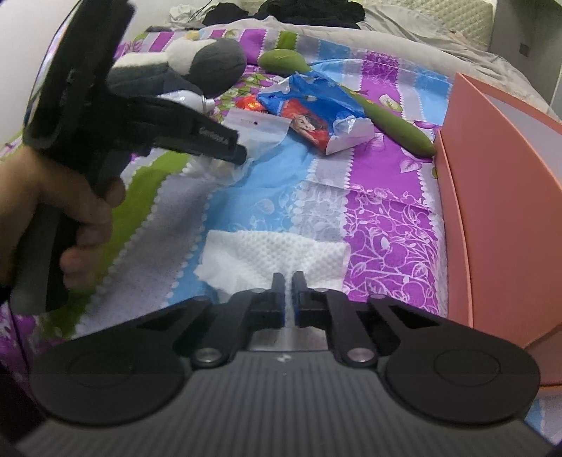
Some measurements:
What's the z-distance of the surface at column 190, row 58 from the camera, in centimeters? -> Roughly 34.5 centimeters
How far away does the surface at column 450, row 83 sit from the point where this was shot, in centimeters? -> Roughly 42.7 centimeters
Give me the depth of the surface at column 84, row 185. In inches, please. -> Roughly 4.2 inches
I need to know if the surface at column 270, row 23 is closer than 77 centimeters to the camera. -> Yes
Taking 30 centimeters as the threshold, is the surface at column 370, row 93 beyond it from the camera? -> Yes
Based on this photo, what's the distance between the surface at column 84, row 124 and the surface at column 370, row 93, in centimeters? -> Roughly 43.9 centimeters
